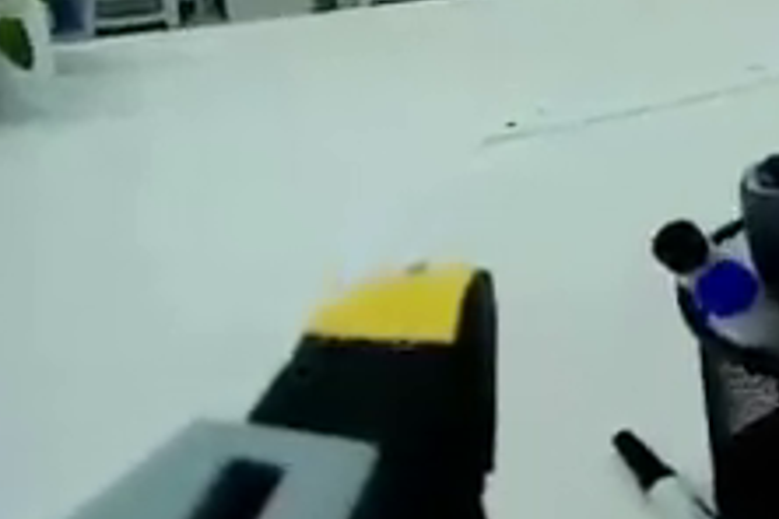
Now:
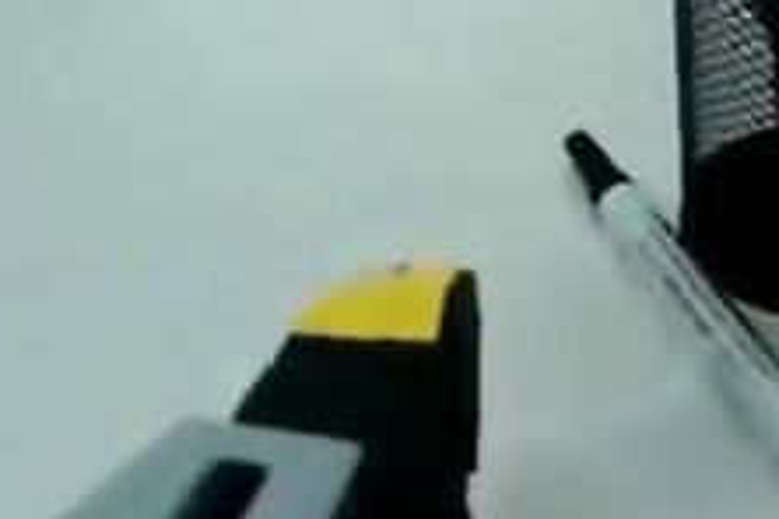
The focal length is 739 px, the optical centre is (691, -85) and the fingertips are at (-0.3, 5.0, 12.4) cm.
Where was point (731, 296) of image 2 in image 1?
out of view
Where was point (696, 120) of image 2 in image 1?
[722, 409]
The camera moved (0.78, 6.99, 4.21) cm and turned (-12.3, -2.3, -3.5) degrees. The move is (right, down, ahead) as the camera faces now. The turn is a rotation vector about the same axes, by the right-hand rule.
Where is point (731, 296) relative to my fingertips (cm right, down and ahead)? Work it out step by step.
Match in image 1: out of view, so can't triangulate
Estimated depth ≈ 16.4 cm
Right of the camera ≈ 1.0 cm
Down from the camera ≈ 9.3 cm
Offset = (right, down, depth) - fingertips = (1.0, 9.3, 16.4) - (-0.3, 5.0, 12.4) = (1.3, 4.3, 4.0) cm
Would closing now pinch that exact spot? no
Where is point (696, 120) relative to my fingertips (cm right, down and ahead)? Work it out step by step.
Match in image 1: (722, 409)
Lens distortion: too large to triangulate
Estimated depth ≈ 16.2 cm
Right of the camera = (x - centre x) × depth / focal length = (696 - 691) × 16.2 / 739 = 0.1 cm
Down from the camera = (y - centre y) × depth / focal length = (120 - (-85)) × 16.2 / 739 = 4.5 cm
Offset = (right, down, depth) - fingertips = (0.1, 4.5, 16.2) - (-0.3, 5.0, 12.4) = (0.4, -0.5, 3.8) cm
Would closing now pinch that exact spot? no
